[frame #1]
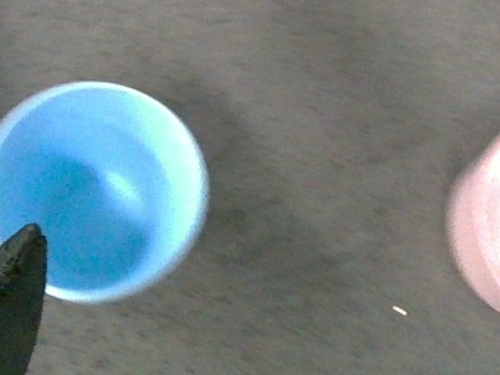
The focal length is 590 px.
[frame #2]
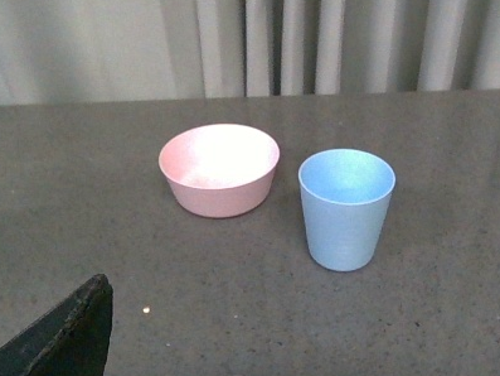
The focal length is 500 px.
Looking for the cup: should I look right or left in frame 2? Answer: right
